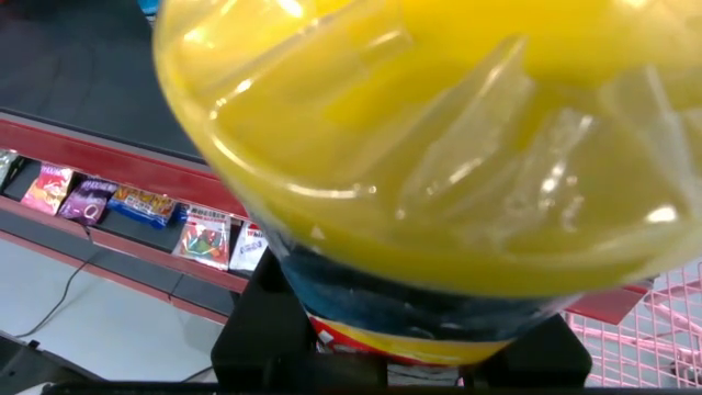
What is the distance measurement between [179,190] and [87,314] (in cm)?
114.6

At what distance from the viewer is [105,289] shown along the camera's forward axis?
118.9cm

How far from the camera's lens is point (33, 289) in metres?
1.222

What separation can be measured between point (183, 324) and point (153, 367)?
140 mm

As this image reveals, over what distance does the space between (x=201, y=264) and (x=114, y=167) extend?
415mm

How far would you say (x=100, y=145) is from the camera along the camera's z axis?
34.1 cm

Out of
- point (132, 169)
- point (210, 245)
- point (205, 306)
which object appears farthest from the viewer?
point (205, 306)

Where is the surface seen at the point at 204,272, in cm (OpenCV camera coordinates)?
(-29.4, 14.9, 73.4)

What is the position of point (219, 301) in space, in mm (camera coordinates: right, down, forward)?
(-389, 306, 1086)

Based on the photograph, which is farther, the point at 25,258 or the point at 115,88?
the point at 25,258

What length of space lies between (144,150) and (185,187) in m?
0.052

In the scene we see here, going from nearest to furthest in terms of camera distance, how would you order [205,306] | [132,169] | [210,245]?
[132,169] < [210,245] < [205,306]

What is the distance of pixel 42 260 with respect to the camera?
1.263 meters

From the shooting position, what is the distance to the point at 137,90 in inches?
14.70

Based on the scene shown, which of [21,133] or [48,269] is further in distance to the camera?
[48,269]

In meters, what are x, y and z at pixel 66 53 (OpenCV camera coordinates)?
(-0.335, -0.174, 0.426)

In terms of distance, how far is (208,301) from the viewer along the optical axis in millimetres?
1091

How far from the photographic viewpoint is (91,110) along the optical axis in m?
0.365

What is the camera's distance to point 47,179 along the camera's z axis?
2.777 ft

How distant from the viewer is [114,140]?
0.340 metres

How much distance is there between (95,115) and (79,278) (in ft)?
3.731

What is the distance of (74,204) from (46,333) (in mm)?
636
